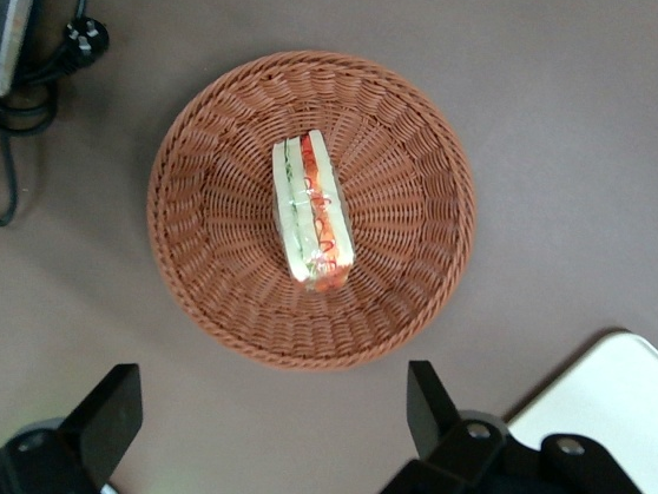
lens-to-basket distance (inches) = 17
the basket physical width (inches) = 11
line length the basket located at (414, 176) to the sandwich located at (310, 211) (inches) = 5
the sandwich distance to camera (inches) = 14
